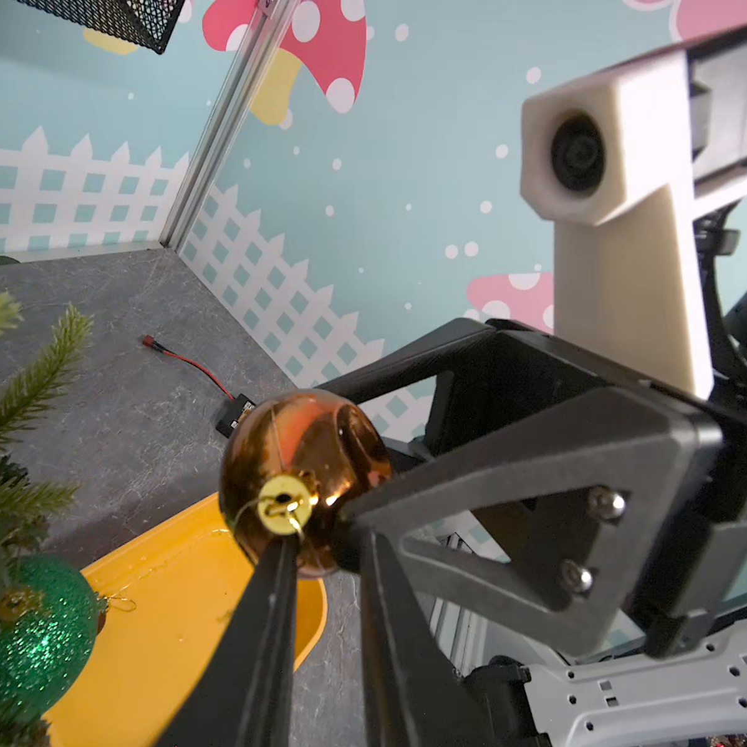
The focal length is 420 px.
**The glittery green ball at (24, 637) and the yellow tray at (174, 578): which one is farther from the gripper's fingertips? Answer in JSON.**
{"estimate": "yellow tray"}

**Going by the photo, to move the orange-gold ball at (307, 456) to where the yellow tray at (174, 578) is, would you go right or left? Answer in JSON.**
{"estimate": "left"}

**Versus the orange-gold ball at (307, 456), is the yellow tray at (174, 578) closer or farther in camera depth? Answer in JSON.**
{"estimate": "farther"}

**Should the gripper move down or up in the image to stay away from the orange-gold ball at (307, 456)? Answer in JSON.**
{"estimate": "down"}

